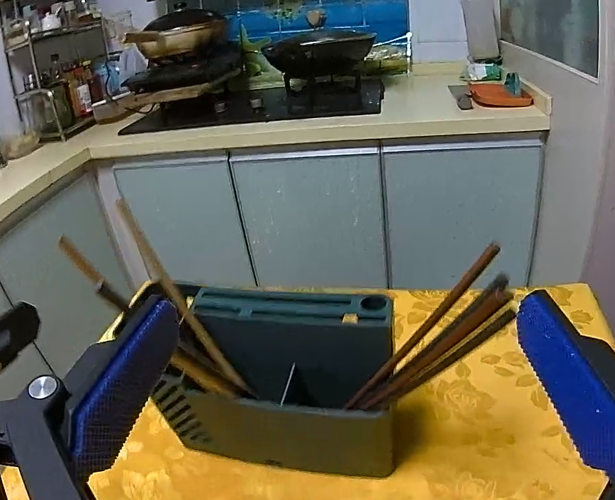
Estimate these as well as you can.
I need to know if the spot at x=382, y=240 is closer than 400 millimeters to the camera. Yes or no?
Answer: No.
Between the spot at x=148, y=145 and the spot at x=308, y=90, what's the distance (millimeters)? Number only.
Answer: 475
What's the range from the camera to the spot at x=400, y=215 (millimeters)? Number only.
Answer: 986
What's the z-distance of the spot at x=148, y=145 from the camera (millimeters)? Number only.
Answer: 1006
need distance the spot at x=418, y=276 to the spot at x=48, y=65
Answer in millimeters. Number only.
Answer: 1363
